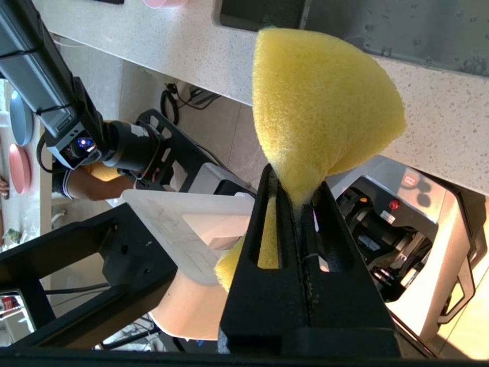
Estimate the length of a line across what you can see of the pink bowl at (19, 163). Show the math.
Physical size: about 18.8 cm
Endpoints: (17, 145), (23, 193)
Size in pixels = sqrt((23 - 17)^2 + (193 - 145)^2) = 48 px
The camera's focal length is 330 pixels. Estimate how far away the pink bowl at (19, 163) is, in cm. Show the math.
Depth = focal length * physical size / size in pixels = 330 * 18.8 / 48 = 129.2 cm
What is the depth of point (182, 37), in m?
0.569
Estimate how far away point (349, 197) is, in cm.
109.9
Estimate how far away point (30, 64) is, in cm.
41.2
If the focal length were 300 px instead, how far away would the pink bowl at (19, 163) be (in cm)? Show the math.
Depth = focal length * physical size / size in pixels = 300 * 18.8 / 48 = 117.5 cm
